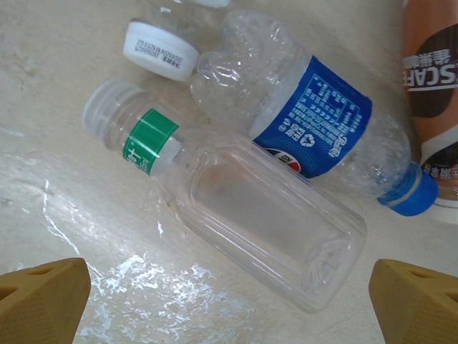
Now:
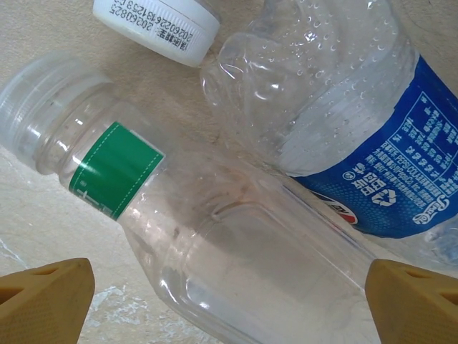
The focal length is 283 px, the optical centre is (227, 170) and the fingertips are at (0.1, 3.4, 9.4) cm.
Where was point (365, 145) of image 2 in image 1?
[286, 106]
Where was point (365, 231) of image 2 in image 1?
[308, 173]
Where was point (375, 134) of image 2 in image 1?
[290, 99]
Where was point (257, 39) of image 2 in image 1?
[216, 53]
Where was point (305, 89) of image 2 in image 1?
[245, 77]
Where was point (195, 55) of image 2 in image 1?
[185, 71]
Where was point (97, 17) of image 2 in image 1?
[126, 55]
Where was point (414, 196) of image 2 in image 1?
[324, 136]
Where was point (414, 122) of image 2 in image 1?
[312, 90]
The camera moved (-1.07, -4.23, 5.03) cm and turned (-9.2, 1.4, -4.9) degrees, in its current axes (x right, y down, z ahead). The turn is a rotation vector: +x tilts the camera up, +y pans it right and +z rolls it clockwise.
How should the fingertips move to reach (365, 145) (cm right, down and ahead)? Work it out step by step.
In image 1: (286, 106)
Lens distortion: small
Without the rotation = (286, 106) rotated by (9.2, -1.4, 4.9) degrees = (289, 62)
Parallax in y = 62 − 145 = -83 px
Pixels from centre = 62 − 170 = -108 px
Depth = (focal length × move down − pixels from centre × move ahead) ÷ parallax = (283 × (-4.23) − (-108) × 5.03) ÷ (-83) = (-1197.09 − (-543.24)) ÷ (-83) = -653.85 ÷ (-83) = 7.9 cm
Right of the camera = (x − centre x) × depth ÷ focal length = (365 − 227) × 7.9 ÷ 283 = 3.9 cm
Down from the camera = (y − centre y) × depth ÷ focal length = (145 − 170) × 7.9 ÷ 283 = -0.7 cm
Offset = (right, down, depth) − fingertips = (3.9, -0.7, 7.9) − (0.1, 3.4, 9.4) = (3.8, -4.1, -1.5) cm
Is that point where the fingertips would close? no
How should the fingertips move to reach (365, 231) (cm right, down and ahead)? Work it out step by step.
In image 1: (308, 173)
Lens distortion: small
Without the rotation = (308, 173) rotated by (9.2, -1.4, 4.9) degrees = (303, 134)
Parallax in y = 134 − 231 = -97 px
Pixels from centre = 134 − 170 = -36 px
Depth = (focal length × move down − pixels from centre × move ahead) ÷ parallax = (283 × (-4.23) − (-36) × 5.03) ÷ (-97) = (-1197.09 − (-181.08)) ÷ (-97) = -1016.01 ÷ (-97) = 10.5 cm
Right of the camera = (x − centre x) × depth ÷ focal length = (365 − 227) × 10.5 ÷ 283 = 5.1 cm
Down from the camera = (y − centre y) × depth ÷ focal length = (231 − 170) × 10.5 ÷ 283 = 2.3 cm
Offset = (right, down, depth) − fingertips = (5.1, 2.3, 10.5) − (0.1, 3.4, 9.4) = (5.0, -1.1, 1.1) cm
Is that point where the fingertips would close? no
